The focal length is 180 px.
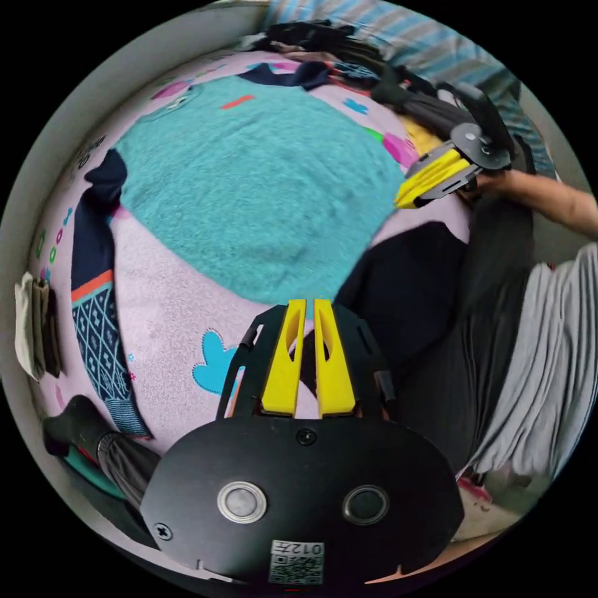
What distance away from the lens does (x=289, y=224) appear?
0.236 meters

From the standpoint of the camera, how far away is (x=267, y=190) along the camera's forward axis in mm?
229

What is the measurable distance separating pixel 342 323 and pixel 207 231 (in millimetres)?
224

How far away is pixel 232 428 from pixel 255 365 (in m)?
0.033

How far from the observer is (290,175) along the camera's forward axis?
0.770ft

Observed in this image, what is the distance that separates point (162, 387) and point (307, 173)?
1.359 ft

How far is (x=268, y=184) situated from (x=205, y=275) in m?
0.166

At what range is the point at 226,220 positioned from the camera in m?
0.220

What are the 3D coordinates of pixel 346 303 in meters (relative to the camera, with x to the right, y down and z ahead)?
(0.066, -0.002, 0.247)

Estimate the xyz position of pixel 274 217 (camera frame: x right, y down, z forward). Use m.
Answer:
(-0.038, -0.125, 0.232)

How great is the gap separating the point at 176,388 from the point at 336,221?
357mm

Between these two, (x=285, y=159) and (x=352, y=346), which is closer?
(x=352, y=346)

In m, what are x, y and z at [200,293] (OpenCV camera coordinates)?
(-0.139, -0.016, 0.220)

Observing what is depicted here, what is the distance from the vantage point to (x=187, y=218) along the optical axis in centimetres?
20.8

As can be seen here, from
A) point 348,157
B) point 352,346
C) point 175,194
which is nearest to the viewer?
point 352,346

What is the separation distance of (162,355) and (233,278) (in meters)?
0.161

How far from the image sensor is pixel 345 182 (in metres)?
0.253

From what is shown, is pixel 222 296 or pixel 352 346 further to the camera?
pixel 222 296

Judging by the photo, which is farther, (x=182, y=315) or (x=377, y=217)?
(x=377, y=217)

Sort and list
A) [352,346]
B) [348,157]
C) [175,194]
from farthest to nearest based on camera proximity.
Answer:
[348,157], [175,194], [352,346]

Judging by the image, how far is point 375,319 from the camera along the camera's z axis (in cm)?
24.5

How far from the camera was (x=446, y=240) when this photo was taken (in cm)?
27.2

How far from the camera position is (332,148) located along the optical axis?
248 millimetres
